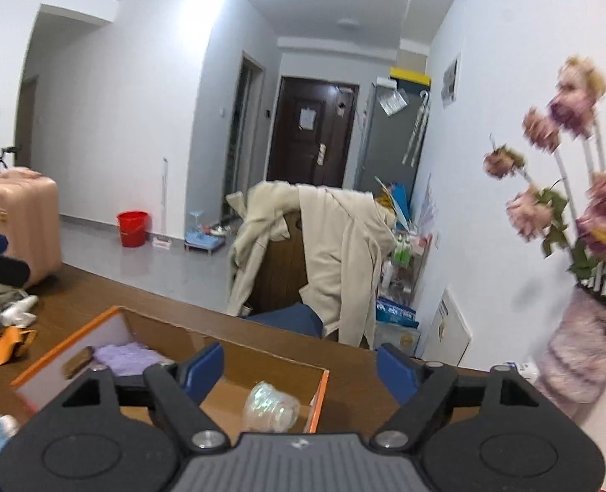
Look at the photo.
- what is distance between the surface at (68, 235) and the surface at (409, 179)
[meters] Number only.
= 3.56
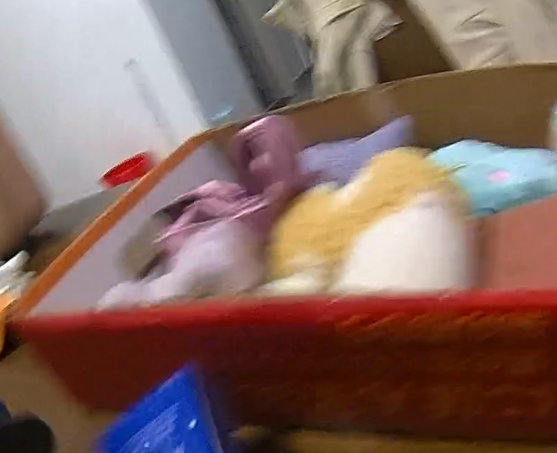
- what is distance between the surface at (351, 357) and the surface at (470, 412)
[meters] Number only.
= 0.04
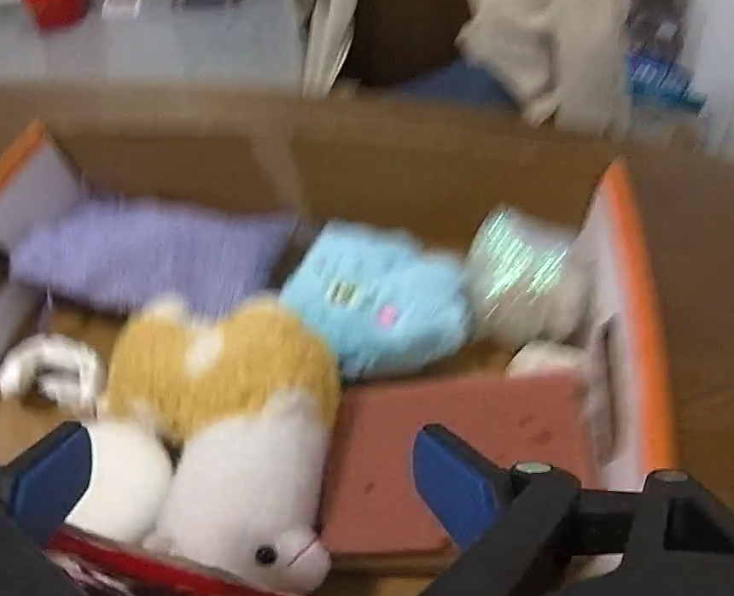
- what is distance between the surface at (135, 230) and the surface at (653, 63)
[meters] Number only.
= 1.61
